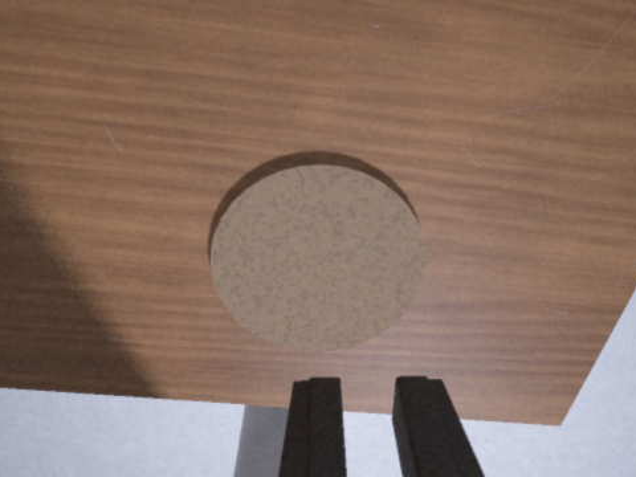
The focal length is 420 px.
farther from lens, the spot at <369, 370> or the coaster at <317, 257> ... spot at <369, 370>
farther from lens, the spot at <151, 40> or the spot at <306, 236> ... spot at <306, 236>
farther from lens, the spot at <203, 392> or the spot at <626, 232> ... spot at <203, 392>
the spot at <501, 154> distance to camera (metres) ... 0.166
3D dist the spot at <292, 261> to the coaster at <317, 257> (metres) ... 0.011
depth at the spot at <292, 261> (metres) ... 0.181
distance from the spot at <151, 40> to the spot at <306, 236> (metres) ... 0.092
